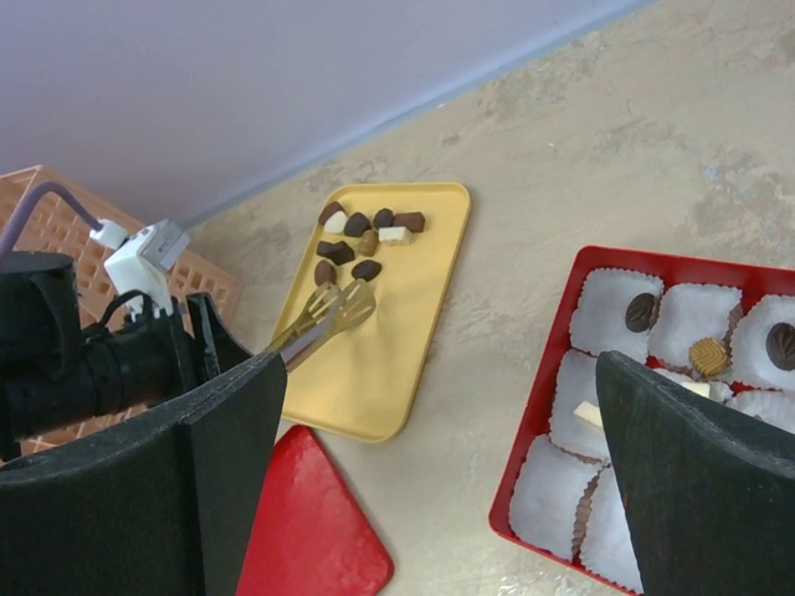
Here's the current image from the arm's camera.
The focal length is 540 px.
Q: If each half of the frame held a separate inventory, which half's inventory, left or right, would be missing the chocolate @ [784, 344]?
A: left
Q: Is the red box @ [681, 270] less or more of a hazard to an arm working on the left side of the view than to one on the right?
A: less
